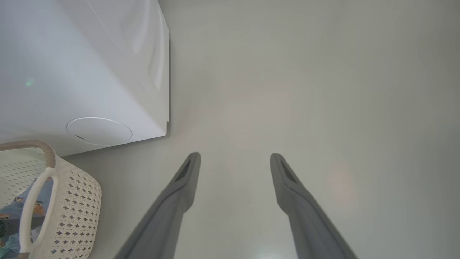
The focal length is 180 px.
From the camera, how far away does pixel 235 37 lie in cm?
53.2

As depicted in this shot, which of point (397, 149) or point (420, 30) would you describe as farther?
point (420, 30)

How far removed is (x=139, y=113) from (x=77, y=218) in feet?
0.62

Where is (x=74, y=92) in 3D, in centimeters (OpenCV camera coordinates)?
(-20.8, -5.2, 23.5)

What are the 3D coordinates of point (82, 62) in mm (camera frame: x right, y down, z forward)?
(-170, -79, 202)

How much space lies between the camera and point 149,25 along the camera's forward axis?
1.280 ft

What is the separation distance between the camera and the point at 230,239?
0.29 metres

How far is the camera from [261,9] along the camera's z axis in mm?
591

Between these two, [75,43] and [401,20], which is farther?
[401,20]

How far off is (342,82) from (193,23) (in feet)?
1.63

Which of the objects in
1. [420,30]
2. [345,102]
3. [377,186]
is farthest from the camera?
[420,30]

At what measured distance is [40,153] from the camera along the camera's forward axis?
28.6 centimetres

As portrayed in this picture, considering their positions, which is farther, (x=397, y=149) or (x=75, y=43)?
(x=397, y=149)

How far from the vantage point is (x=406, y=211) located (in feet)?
0.89

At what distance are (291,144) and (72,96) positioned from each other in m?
0.36

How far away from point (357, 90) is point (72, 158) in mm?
657

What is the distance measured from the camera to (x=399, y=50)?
17.21 inches

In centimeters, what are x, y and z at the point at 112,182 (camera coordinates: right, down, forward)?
(-23.2, 10.6, 35.6)

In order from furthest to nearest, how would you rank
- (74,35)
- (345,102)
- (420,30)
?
(420,30), (345,102), (74,35)

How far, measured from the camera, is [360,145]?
334 mm

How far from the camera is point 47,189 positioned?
0.908ft

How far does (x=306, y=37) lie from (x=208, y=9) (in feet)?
1.20

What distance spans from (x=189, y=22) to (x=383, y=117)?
61.2 centimetres
